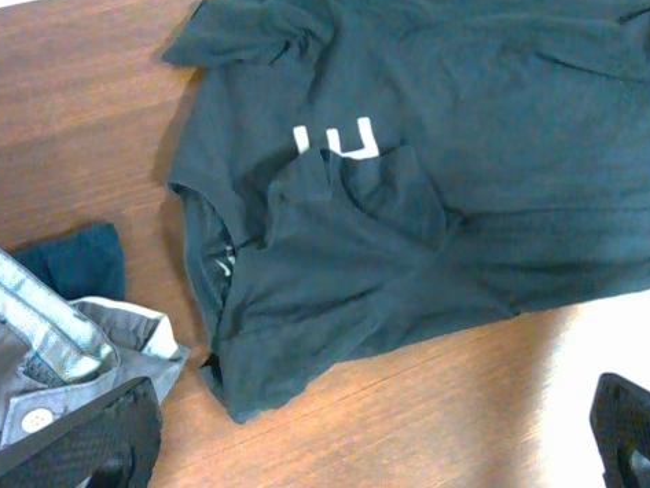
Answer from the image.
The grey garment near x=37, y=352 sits 322 mm from the gripper's fingertips.
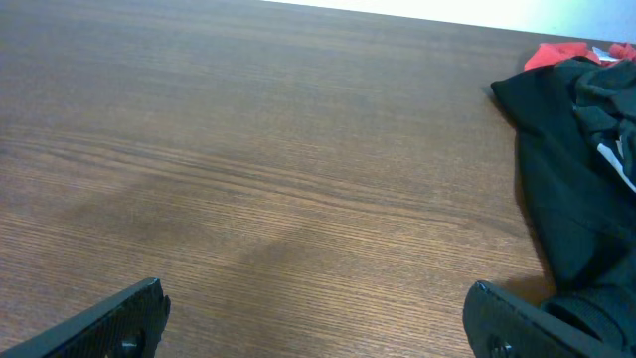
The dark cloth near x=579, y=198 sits 280 mm from the gripper's fingertips.
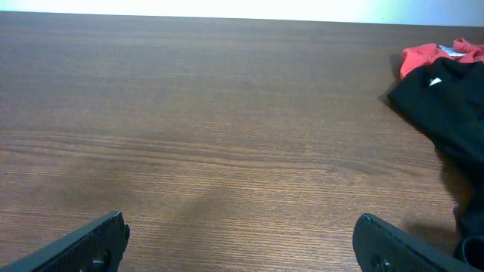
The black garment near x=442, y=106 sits 343 mm from the gripper's fingertips.
